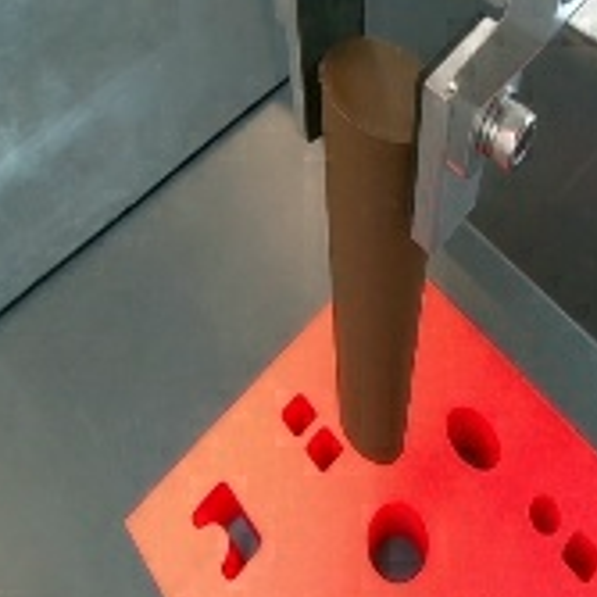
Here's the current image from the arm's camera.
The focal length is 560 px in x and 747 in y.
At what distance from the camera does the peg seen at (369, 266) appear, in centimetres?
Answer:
The range from the camera to the peg seen at (369, 266) is 15.8 cm.
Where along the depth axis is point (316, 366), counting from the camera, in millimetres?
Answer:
The camera sees point (316, 366) at a depth of 380 mm.
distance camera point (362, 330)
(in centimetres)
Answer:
The distance from the camera to point (362, 330) is 17.9 cm.
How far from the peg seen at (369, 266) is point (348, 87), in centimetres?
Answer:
Taking depth into account, point (348, 87) and the peg seen at (369, 266) are 3.9 cm apart.
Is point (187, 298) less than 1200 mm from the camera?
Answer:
Yes
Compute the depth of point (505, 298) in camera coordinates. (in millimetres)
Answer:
From the lens, point (505, 298) is about 440 mm away.
